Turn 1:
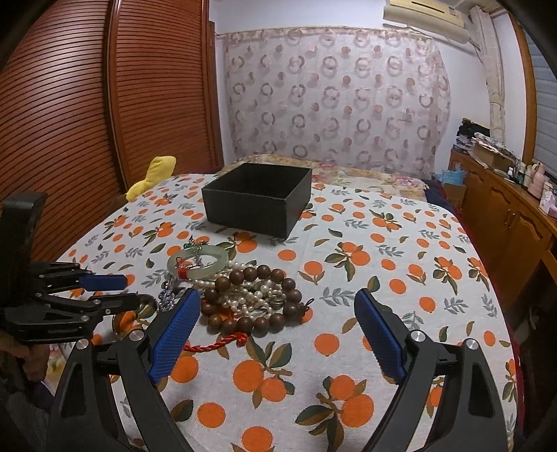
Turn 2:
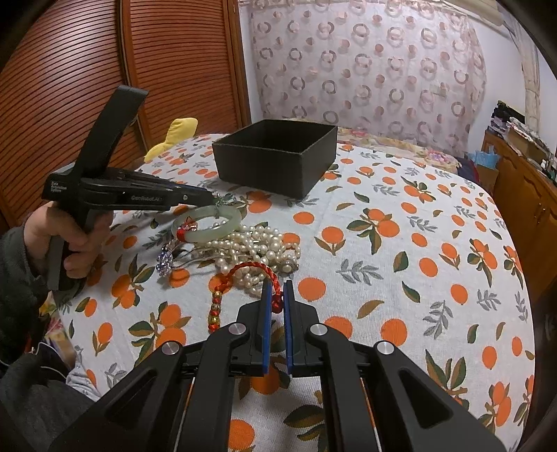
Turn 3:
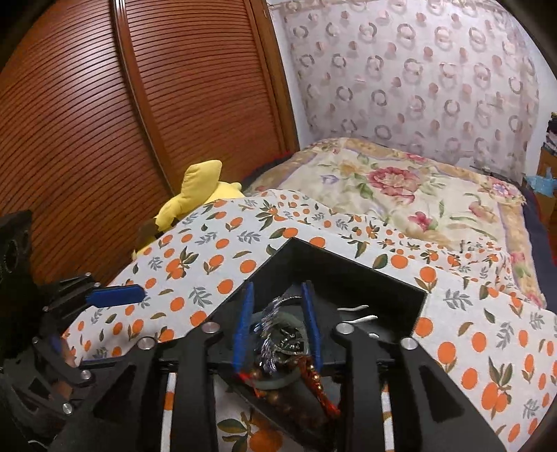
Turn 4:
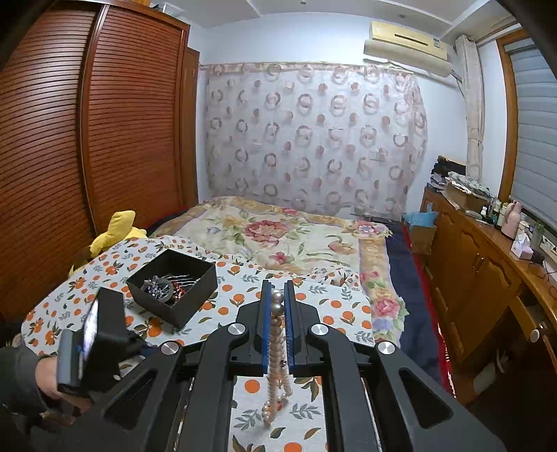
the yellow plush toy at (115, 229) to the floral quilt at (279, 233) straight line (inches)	34.3
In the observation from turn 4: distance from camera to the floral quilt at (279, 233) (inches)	49.2
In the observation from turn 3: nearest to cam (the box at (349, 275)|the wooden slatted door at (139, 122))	box
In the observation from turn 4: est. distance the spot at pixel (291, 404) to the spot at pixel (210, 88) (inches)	102.5
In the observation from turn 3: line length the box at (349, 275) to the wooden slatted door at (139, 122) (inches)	33.2
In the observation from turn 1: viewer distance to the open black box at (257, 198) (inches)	10.1
